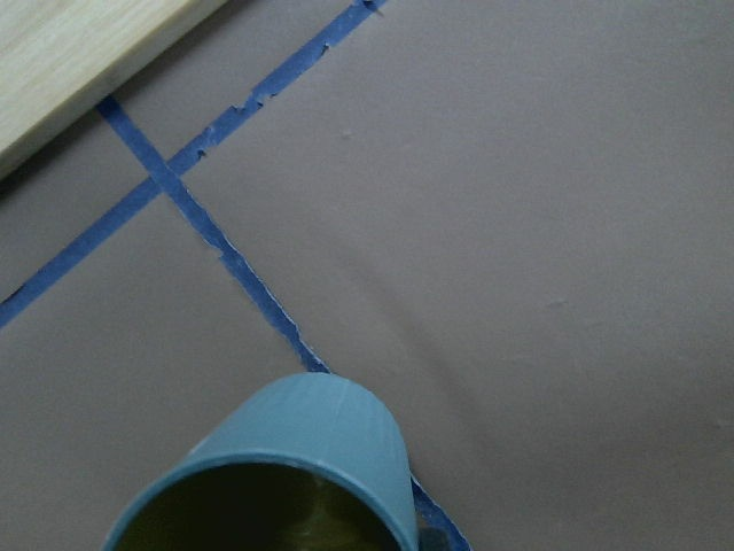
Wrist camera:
the surface at (310,274) z-depth:
252mm
the surface at (242,215) ↔ the surface at (310,274) distance:
43mm
the surface at (676,294) distance from viewpoint:
243mm
depth at the surface at (1,320):
260mm
true distance the surface at (598,119) to the surface at (676,294):
88mm
lens-to-surface at (717,66) distance:
240mm
lens-to-surface at (598,119) distance:
244mm
